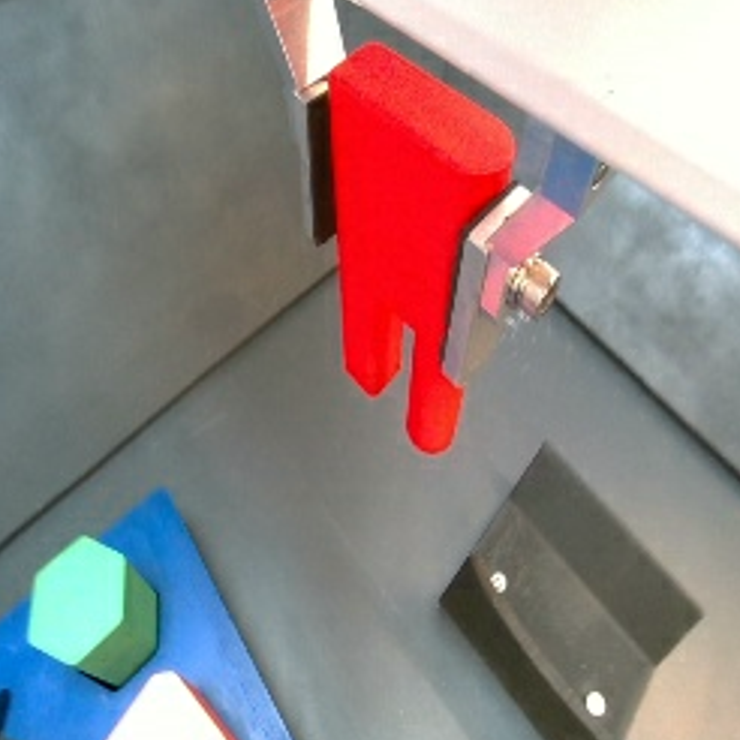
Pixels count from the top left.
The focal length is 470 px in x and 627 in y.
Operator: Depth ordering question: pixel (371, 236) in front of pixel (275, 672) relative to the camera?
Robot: yes
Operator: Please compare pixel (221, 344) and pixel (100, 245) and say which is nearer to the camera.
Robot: pixel (100, 245)
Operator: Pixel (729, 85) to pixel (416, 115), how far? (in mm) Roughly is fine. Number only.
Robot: 71
